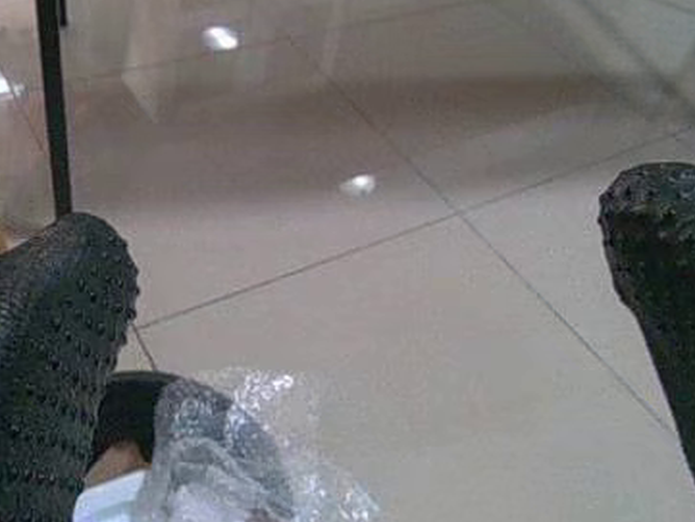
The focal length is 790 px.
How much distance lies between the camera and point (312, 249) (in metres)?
1.067

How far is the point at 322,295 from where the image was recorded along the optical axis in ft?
3.334

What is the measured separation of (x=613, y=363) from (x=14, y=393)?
1.035 m

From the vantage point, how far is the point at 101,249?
0.091 m

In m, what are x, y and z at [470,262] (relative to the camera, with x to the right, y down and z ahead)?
(0.169, 0.001, 1.101)

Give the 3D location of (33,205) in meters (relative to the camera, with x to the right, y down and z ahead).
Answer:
(-0.426, -0.075, 1.039)

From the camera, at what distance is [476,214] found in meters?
1.166

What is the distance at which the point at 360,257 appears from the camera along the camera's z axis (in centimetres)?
107.1

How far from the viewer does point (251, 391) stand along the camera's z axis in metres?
0.628

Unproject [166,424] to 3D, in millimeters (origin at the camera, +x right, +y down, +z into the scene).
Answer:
(-140, 126, 612)

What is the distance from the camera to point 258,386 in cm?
63.2

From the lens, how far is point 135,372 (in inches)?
25.11

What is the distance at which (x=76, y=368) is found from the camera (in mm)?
80
